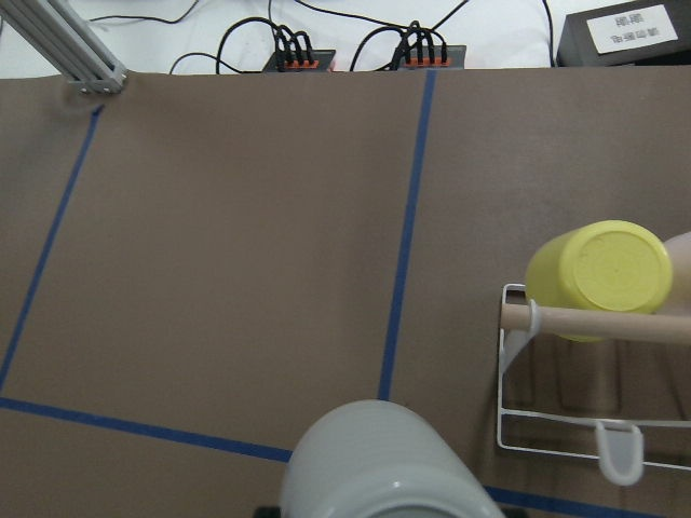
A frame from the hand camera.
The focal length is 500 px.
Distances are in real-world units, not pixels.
Distance, the point at column 121, row 304 to the point at column 536, row 39?
589 millimetres.

How far back from the lens is the point at column 374, row 122?
522 millimetres.

Find the distance between the point at column 374, row 122 and the point at column 240, row 259.
198 millimetres.

I need to know which is nearer the camera, the point at column 110, row 487 or the point at column 86, row 139.
The point at column 110, row 487.

From the camera, how far is the point at column 121, row 304?
510 millimetres.

Does the camera see the point at column 536, row 39 at a greater distance than the point at column 52, row 339?
Yes.

At what distance from the camera does the point at column 240, row 259 appear?
499 millimetres.

